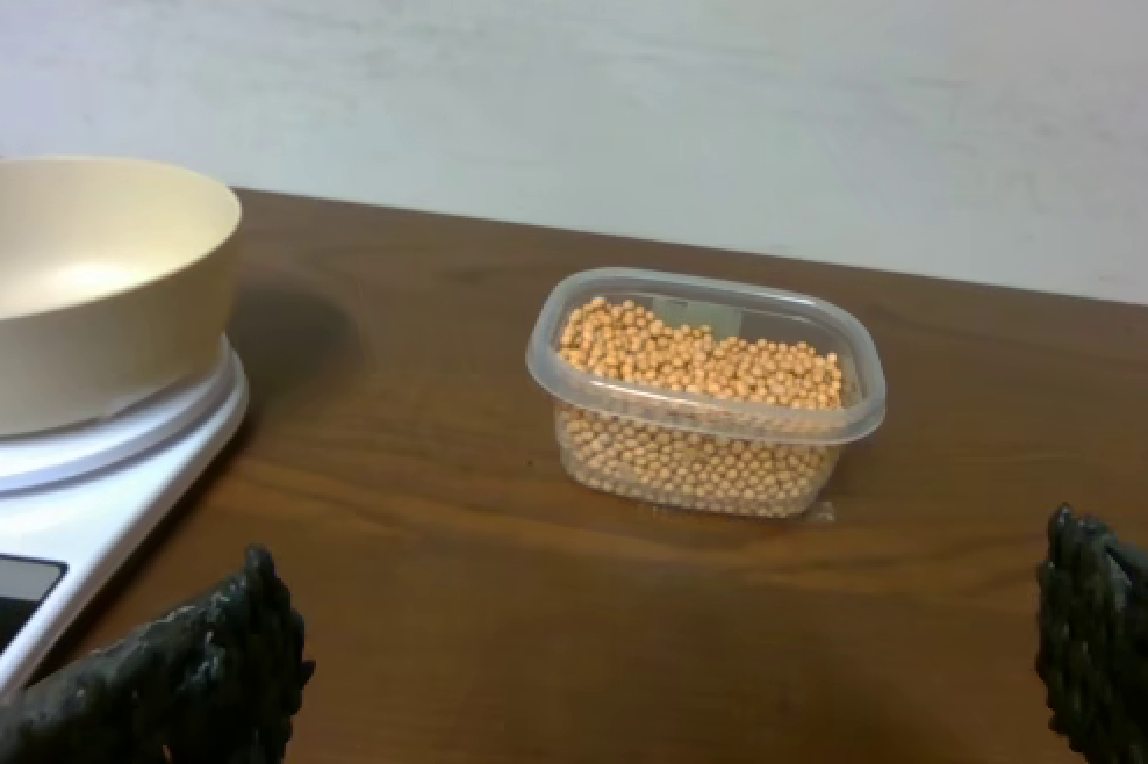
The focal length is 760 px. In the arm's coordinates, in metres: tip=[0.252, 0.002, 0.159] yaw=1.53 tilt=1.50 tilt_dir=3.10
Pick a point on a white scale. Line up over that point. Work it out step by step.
White scale: at (36, 507)
Going straight down, the gripper lands: below the image
Offset right in the image ≈ -0.217 m
Offset up in the image ≈ 0.148 m
Image right, in the arm's axes = (cos(yaw), sin(yaw)) = (cos(1.53), sin(1.53)) = (0.041, 0.999)
Image up, in the arm's axes = (-sin(yaw), cos(yaw)) = (-0.999, 0.041)
Move = offset right * image right + offset up * image up = -0.217 * (0.041, 0.999) + 0.148 * (-0.999, 0.041) = (-0.157, -0.211) m
Target = tip + move = (0.252, 0.002) + (-0.157, -0.211) = (0.095, -0.209) m
Length of the move = sqrt((-0.157)^2 + (-0.211)^2) = 0.263 m
Lined up before moving (within 0.02 m)? 0.263 >= 0.02, so no
